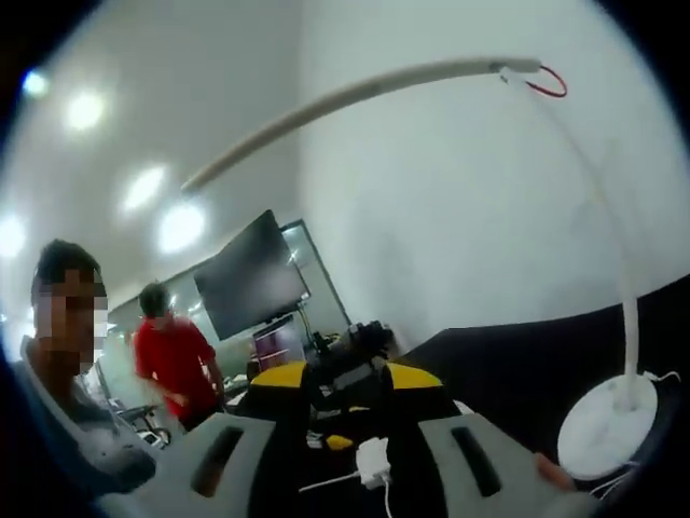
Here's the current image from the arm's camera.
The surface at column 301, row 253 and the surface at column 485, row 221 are 100 in apart.
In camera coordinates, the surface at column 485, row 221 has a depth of 23 in.
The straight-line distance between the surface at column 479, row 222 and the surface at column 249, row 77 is 57 in.
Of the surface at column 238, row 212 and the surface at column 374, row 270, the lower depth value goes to the surface at column 374, row 270.
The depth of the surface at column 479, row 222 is 24 in.
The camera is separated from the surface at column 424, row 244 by 36 in.
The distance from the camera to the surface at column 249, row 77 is 38 in.
